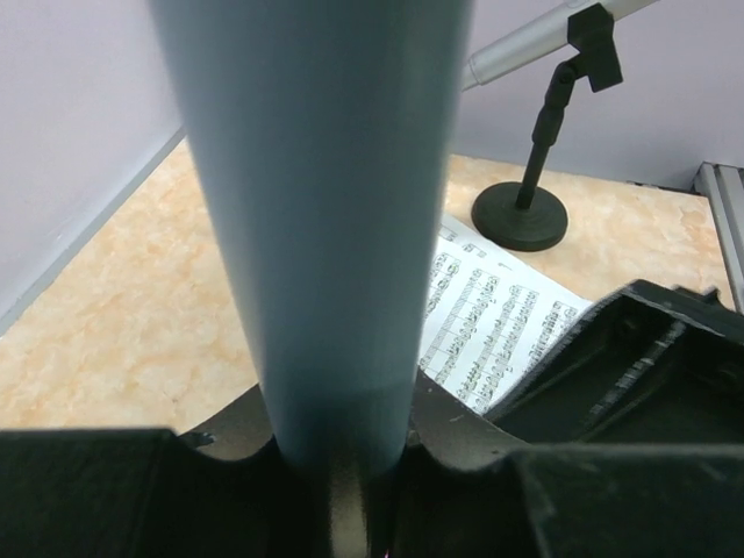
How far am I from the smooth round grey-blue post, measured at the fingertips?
Distance from the fingertips to the smooth round grey-blue post: 11.5 cm.

